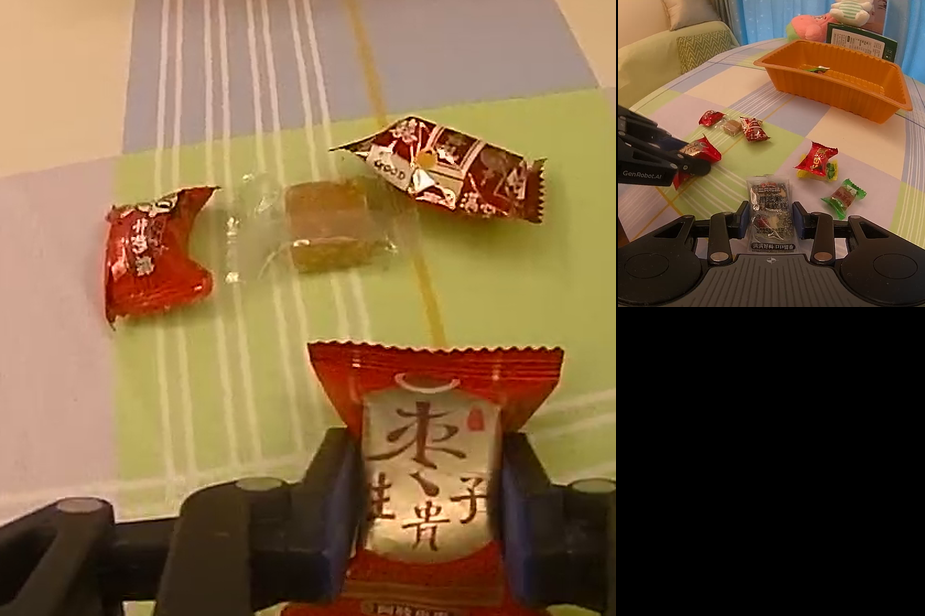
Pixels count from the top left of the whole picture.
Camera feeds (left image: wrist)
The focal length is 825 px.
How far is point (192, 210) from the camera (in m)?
0.20
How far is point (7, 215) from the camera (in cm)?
20.8
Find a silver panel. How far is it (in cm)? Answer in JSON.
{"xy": [425, 490], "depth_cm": 13.5}
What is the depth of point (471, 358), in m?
0.15
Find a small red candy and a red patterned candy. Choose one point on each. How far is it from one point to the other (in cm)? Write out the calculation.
Small red candy: pixel (154, 253), depth: about 18.3 cm
Red patterned candy: pixel (446, 169), depth: about 20.5 cm
Difference across the image: about 7.1 cm
Depth difference = 20.5 - 18.3 = 2.2 cm
Distance = sqrt(difference across the image^2 + depth difference^2) = sqrt(7.1^2 + 2.2^2) = 7.4 cm
